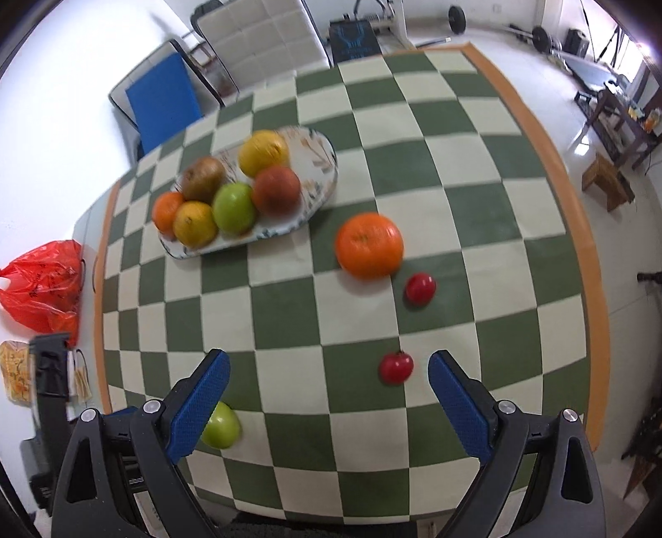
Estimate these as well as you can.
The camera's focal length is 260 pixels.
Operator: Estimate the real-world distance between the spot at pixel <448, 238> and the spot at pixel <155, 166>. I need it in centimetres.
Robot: Just about 55.0 cm.
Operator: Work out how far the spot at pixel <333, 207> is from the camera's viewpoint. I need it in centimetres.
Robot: Around 29.1 cm.
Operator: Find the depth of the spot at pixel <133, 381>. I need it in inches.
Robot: It's about 12.6 in away.
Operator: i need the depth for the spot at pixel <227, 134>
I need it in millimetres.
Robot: The spot at pixel <227, 134> sits about 372 mm away.
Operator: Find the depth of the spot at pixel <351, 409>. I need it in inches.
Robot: Close to 9.3 in.
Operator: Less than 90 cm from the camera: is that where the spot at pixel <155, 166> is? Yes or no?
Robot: yes
